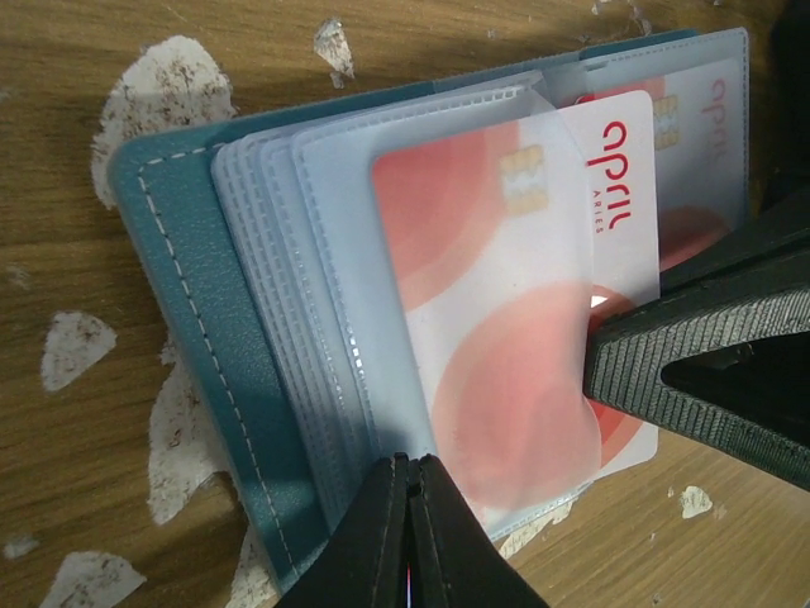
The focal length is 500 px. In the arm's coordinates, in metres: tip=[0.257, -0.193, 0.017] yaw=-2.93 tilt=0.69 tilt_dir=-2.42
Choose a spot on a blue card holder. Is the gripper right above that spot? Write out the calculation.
Blue card holder: at (161, 183)
Where the gripper would land: (380, 470)
Error right in the picture ≈ -0.038 m
Error up in the picture ≈ 0.055 m
Picture right, in the arm's axes = (cos(yaw), sin(yaw)) = (cos(-2.93), sin(-2.93)) = (-0.978, -0.210)
Picture up, in the arm's axes = (-sin(yaw), cos(yaw)) = (0.210, -0.978)
Move = error right · picture right + error up · picture up = -0.038 · (-0.978, -0.210) + 0.055 · (0.210, -0.978) = (0.049, -0.046) m
Goal = tip + move = (0.257, -0.193) + (0.049, -0.046) = (0.306, -0.239) m
Distance to move = √(0.049² + (-0.046)²) = 0.067 m
Lined up (within 0.02 m)? 0.067 ≥ 0.02, so no
